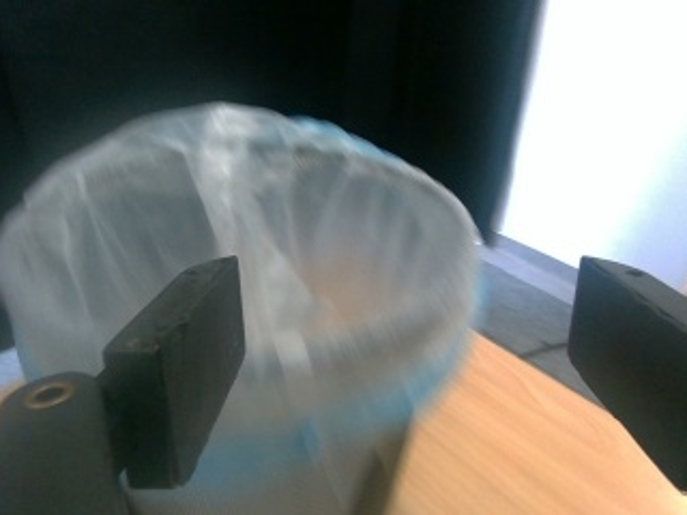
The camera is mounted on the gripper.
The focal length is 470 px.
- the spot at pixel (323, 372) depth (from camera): 170 mm
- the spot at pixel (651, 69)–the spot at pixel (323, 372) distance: 1692 mm
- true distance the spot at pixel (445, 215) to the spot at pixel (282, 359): 154 mm
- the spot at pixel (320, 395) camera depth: 174 mm
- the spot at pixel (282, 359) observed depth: 163 mm
